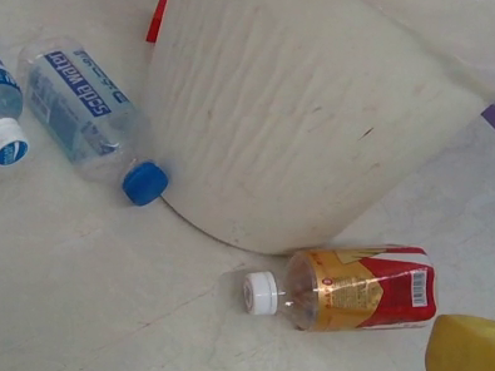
Going from the bottom of the image toward the top, which do you get to later: the blue-capped bottle at (80,107) or the blue cap at (145,182)? The blue-capped bottle.
When resizing the outline of the blue cap at (145,182) to match the blue-capped bottle at (80,107), would a scale factor above 1 be an error? No.
